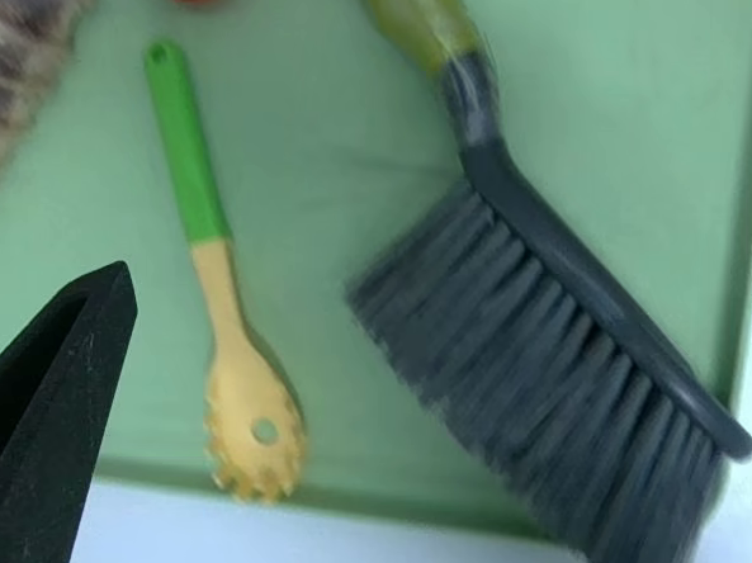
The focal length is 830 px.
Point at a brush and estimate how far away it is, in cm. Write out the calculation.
Pixel: (520, 341)
Endpoints: (358, 319), (542, 199)
Apparent span = √((542 − 358)² + (319 − 199)²) = 220 px
Real span ≈ 7.2 cm
Distance = focal length × real span ÷ apparent span = 830 × 7.2 ÷ 220 = 27.2 cm
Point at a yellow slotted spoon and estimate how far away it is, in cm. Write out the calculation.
Pixel: (255, 424)
Endpoints: (177, 46), (268, 501)
Apparent span = √((268 − 177)² + (501 − 46)²) = 464 px
Real span ≈ 17.5 cm
Distance = focal length × real span ÷ apparent span = 830 × 17.5 ÷ 464 = 31.3 cm
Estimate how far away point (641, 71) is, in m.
0.286
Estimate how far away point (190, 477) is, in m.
0.332
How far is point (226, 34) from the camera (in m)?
0.310
